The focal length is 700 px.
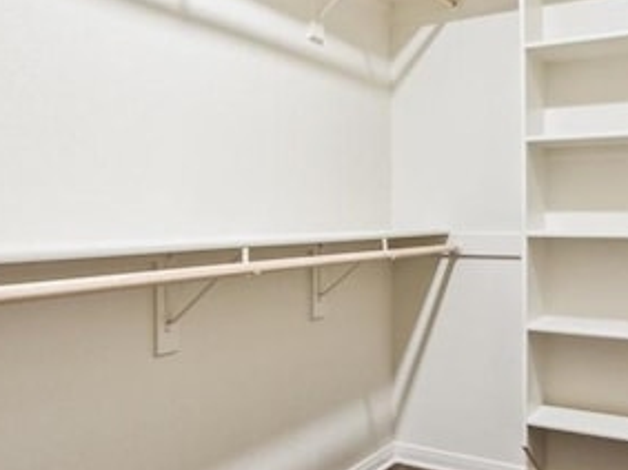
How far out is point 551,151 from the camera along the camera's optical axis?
2.69 m

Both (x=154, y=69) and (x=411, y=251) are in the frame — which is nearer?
(x=154, y=69)

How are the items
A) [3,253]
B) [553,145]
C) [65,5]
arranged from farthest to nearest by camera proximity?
1. [553,145]
2. [65,5]
3. [3,253]

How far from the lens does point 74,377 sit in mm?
1600

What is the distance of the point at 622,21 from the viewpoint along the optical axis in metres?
2.58

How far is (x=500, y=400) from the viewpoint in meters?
2.82

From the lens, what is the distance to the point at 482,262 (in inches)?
113

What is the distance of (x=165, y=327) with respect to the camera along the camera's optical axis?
183 cm

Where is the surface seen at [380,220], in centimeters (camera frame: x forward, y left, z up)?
(297, -28, 6)

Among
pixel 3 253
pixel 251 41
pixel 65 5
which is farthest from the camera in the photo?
pixel 251 41

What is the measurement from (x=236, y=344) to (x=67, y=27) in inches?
40.5

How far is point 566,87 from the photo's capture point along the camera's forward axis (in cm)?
267

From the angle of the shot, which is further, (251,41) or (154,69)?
(251,41)

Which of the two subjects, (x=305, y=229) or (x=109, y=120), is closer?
(x=109, y=120)

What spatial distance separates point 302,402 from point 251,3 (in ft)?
4.42

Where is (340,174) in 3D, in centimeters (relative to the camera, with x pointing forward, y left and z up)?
(268, -10, 23)

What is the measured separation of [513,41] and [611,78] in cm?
41

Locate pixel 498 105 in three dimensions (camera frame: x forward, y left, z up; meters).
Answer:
(2.82, -0.73, 0.52)

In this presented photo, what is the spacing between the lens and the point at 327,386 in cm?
258

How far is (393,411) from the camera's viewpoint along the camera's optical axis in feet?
10.0

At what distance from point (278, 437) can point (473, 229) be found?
46.9 inches

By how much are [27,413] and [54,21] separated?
0.88 m

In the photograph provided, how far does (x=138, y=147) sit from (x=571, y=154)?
5.51 feet
